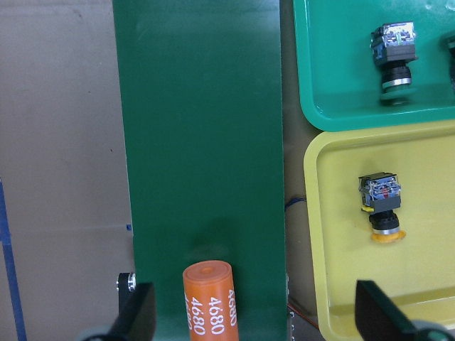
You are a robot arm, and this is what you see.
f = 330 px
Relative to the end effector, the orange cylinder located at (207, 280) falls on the left.
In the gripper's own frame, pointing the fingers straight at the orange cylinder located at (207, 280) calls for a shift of 1 inch left and 2 inches down.
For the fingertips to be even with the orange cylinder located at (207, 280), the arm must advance 4 inches.
